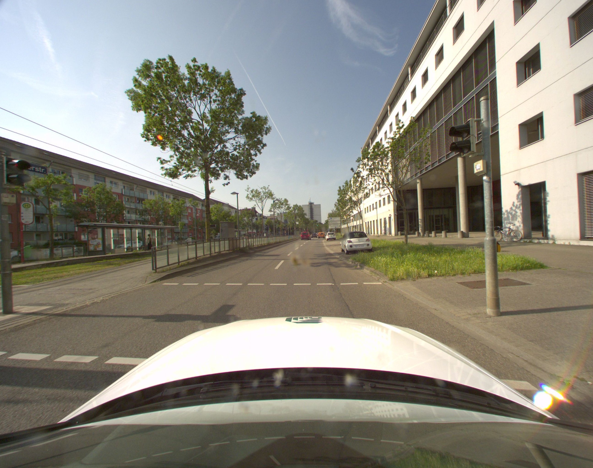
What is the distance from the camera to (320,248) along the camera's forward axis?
69.4 ft

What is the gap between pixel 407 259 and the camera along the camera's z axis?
25.8ft

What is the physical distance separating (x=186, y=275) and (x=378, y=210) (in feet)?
130

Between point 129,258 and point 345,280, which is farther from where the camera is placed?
point 129,258

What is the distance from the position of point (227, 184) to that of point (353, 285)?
13148mm

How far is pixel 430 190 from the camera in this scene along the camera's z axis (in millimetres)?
34421

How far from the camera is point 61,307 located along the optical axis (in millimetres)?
5046

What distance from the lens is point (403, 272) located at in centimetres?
663

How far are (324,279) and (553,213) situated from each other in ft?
40.7

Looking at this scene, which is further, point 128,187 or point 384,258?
point 128,187

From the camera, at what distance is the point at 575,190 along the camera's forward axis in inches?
390

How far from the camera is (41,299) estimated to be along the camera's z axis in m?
5.82

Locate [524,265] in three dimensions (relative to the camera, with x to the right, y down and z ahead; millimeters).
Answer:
(6404, 919, 6333)

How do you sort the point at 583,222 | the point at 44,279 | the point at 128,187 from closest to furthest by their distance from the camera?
the point at 44,279 → the point at 583,222 → the point at 128,187

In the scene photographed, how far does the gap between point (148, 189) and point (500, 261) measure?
6555cm

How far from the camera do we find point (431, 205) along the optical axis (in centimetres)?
3418

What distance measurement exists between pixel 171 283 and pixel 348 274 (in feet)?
19.4

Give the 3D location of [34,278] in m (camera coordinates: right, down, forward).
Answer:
(-10.42, 1.78, 8.69)

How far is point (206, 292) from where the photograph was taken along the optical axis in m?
6.12

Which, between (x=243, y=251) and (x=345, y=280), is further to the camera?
(x=243, y=251)

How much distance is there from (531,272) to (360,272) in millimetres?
4530

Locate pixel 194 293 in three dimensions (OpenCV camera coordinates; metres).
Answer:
(-2.84, 1.60, 5.91)

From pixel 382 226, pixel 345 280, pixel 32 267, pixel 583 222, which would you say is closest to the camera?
pixel 345 280
